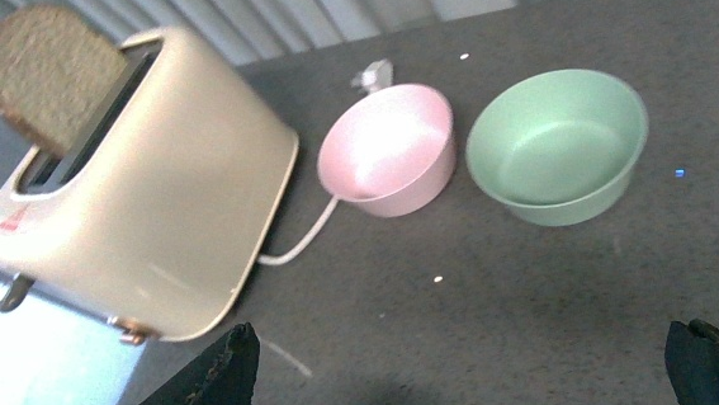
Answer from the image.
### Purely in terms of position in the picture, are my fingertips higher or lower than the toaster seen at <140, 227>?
Lower.

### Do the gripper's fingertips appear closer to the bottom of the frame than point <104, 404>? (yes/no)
No.

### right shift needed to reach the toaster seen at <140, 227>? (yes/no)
No.

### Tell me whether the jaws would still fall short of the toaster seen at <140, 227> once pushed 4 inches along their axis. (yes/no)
Yes.

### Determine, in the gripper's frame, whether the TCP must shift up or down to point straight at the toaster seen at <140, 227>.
Down.

